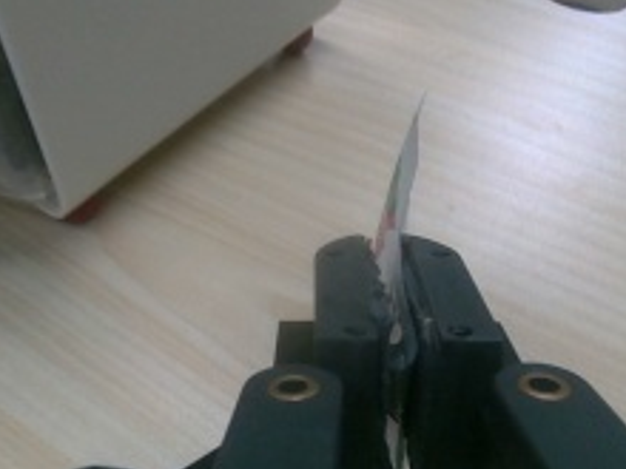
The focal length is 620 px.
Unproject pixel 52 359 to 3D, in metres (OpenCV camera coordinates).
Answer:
(-0.069, 0.033, 0.164)

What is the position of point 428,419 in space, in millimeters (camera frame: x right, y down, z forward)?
(14, 23, 76)

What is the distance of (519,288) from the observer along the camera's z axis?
0.611 ft

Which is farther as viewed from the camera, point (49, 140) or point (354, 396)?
point (49, 140)

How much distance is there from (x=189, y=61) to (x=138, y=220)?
0.052 meters

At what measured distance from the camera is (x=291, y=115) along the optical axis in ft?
0.785

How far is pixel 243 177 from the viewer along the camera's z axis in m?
0.214

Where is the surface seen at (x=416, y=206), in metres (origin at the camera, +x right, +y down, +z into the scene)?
(0.035, -0.010, 0.208)

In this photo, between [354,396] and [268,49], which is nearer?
[354,396]

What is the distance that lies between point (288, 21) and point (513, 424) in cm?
20.0

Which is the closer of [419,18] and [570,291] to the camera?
[570,291]

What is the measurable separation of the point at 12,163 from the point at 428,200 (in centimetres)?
12.7

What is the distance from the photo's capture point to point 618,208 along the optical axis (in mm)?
212

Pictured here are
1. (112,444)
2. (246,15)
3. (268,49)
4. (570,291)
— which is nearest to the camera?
(112,444)

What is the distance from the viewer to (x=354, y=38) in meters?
0.280

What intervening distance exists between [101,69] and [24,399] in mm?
87

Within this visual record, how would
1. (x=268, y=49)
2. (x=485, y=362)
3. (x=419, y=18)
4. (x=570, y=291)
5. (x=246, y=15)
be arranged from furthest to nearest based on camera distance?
(x=419, y=18), (x=268, y=49), (x=246, y=15), (x=570, y=291), (x=485, y=362)

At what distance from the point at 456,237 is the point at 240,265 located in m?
0.070

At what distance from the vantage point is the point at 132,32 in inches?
6.54

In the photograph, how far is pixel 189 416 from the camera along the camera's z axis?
0.154 m

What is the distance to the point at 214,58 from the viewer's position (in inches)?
7.99

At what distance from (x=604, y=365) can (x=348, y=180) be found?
99mm

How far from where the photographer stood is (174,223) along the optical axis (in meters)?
0.198
